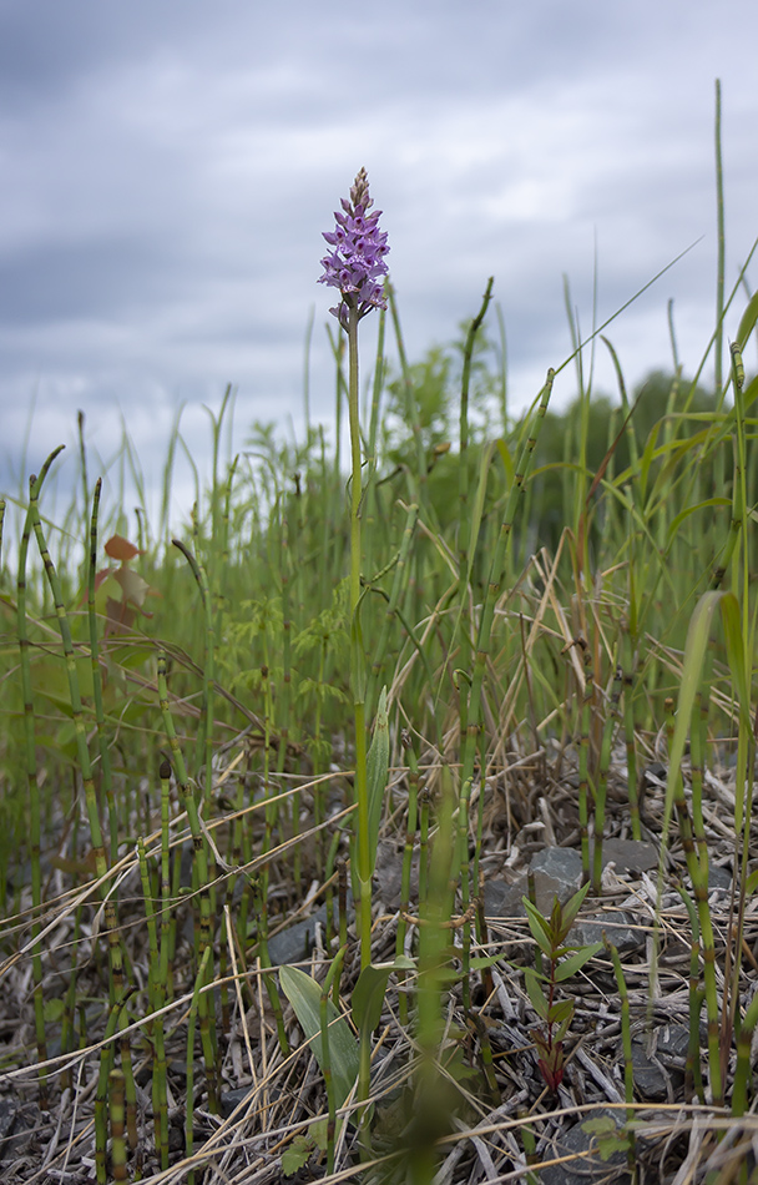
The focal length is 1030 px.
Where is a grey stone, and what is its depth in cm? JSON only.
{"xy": [546, 885], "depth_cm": 47.4}
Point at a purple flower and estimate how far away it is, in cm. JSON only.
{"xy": [357, 255], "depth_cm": 38.4}
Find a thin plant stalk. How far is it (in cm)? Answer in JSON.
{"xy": [358, 646], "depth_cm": 37.9}
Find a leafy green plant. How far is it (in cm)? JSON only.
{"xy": [552, 977], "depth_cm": 38.1}
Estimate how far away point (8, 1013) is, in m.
0.61
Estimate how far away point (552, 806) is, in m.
0.55
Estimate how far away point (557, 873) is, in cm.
48.7
